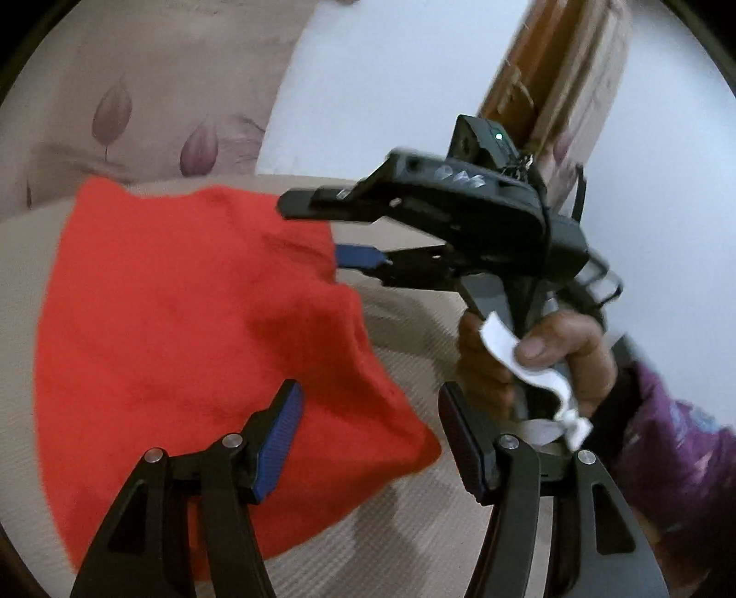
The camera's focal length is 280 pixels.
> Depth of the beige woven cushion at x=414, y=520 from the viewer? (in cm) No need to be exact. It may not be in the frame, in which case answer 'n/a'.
13 centimeters
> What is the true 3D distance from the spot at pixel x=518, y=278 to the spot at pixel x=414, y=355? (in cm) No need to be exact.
12 centimeters
